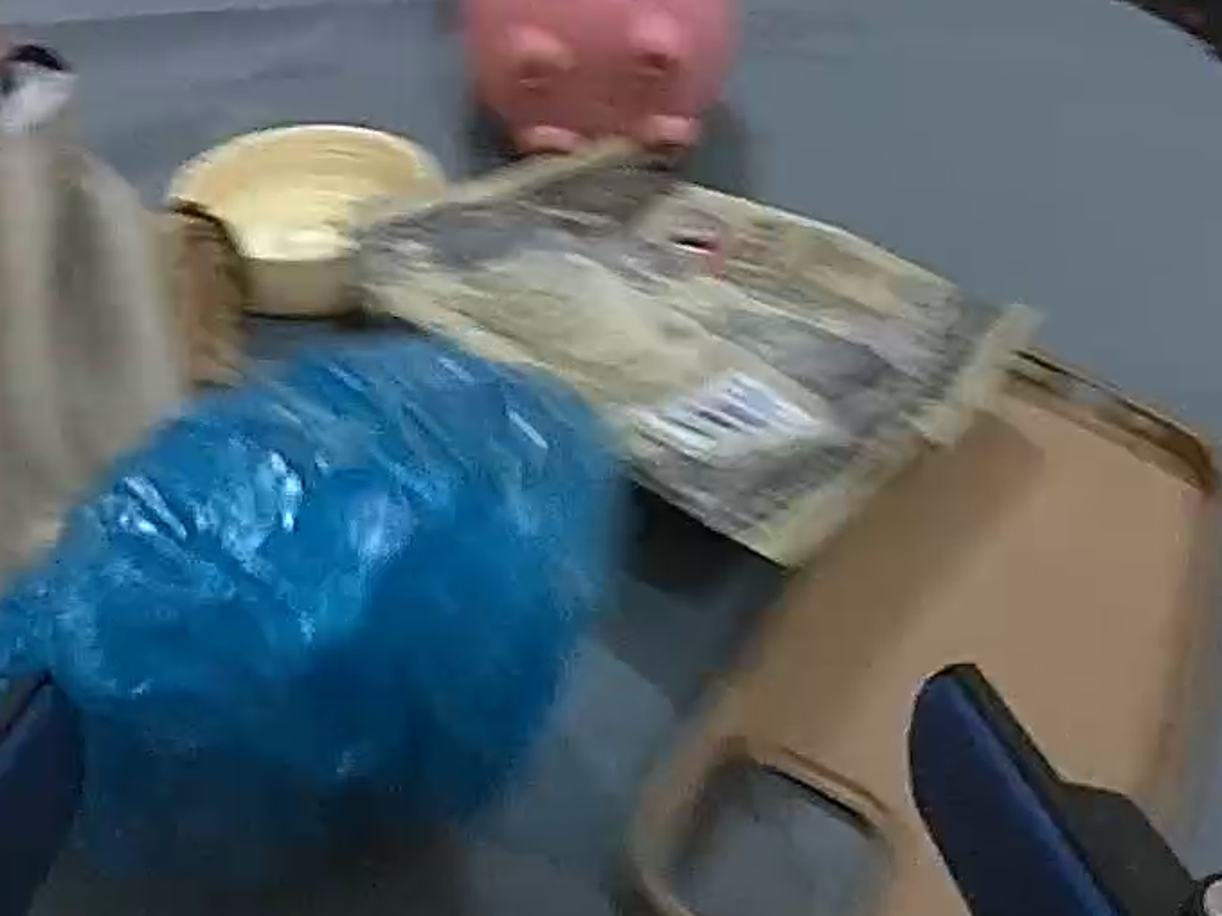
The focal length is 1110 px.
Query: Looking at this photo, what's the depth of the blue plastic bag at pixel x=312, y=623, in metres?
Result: Roughly 0.112 metres from the viewpoint.
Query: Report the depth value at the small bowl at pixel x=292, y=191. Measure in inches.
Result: The camera is 10.2 inches from the small bowl at pixel x=292, y=191.
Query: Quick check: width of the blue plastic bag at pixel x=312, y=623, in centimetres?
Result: 5.9 centimetres wide.
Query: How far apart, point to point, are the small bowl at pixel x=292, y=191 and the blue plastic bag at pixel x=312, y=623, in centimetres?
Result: Around 16.3 centimetres.
